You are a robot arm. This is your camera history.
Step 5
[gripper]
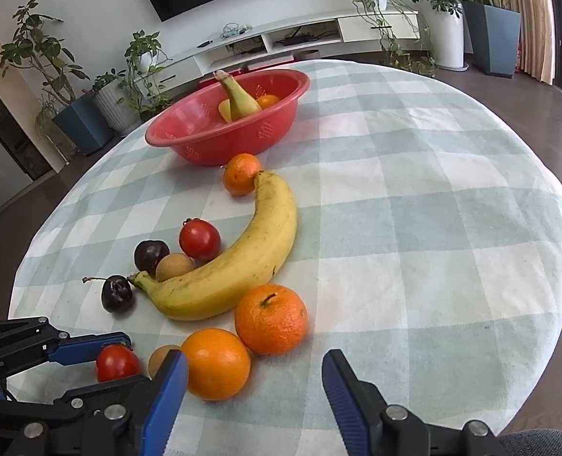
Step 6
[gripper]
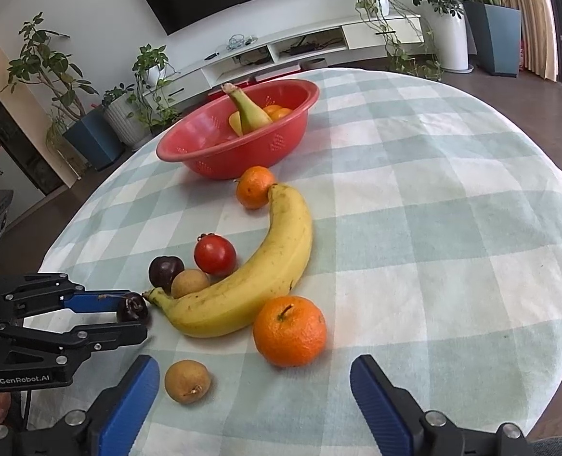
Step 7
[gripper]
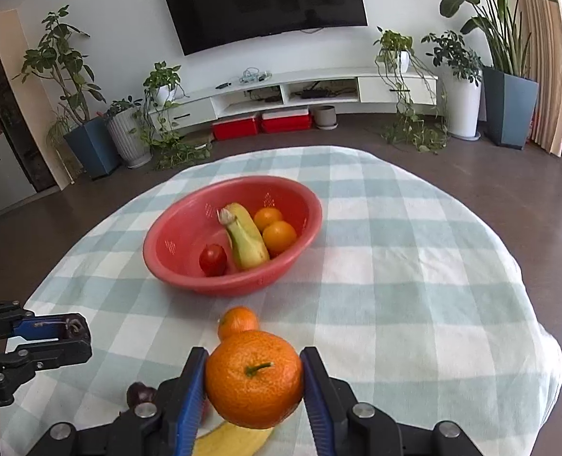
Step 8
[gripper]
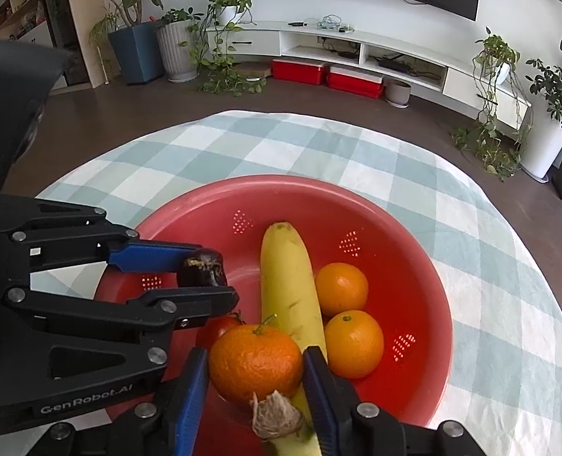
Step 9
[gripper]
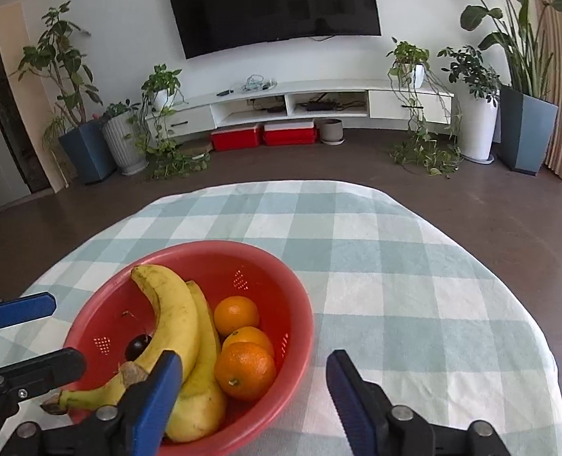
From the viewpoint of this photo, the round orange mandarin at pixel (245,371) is 15.3cm away.
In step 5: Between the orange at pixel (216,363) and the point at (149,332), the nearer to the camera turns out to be the orange at pixel (216,363).
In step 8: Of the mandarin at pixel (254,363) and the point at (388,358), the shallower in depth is the mandarin at pixel (254,363).
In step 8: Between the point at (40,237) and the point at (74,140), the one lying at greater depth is the point at (74,140).
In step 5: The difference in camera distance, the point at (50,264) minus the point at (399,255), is 11.7cm.
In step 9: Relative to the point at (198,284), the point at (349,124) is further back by 182.2cm.
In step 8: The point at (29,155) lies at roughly 146.7cm from the camera.
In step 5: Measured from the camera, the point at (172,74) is 183.6cm away.
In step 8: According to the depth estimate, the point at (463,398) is 15.0cm from the camera.
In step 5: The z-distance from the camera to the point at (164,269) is 19.3cm.
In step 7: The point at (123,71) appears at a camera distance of 199.3cm.
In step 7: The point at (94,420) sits 18.9cm from the camera.
